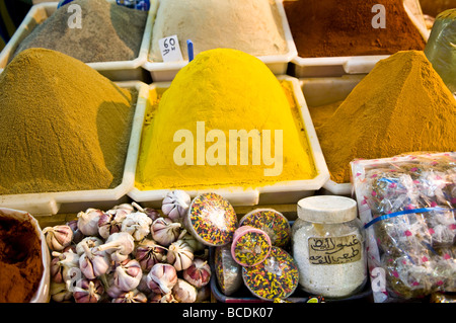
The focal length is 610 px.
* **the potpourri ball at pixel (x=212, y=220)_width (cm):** 9.2
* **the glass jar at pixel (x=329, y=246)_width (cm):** 11.8
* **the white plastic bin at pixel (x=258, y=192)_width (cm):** 36.4
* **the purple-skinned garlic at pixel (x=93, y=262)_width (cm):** 4.8
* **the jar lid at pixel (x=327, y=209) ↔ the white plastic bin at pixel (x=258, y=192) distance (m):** 0.175
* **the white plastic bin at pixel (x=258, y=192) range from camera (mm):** 1142
